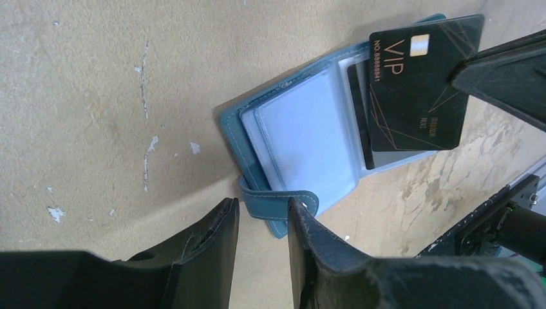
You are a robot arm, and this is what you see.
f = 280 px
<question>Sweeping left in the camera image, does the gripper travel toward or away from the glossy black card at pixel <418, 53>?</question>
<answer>away from</answer>
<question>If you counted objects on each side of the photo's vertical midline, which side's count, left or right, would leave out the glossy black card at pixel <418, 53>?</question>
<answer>left</answer>
